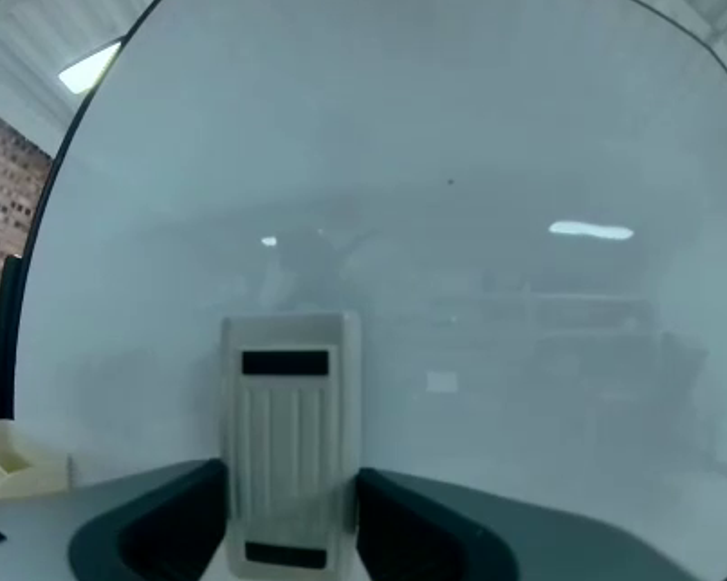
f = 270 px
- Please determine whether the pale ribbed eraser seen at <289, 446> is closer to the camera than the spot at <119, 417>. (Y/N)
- Y.
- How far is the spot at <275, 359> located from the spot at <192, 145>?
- 17.8 cm.
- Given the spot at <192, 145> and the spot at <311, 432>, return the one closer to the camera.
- The spot at <311, 432>.
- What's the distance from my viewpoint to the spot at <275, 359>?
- 8.7 cm.
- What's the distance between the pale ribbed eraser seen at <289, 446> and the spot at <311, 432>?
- 0.9 cm.
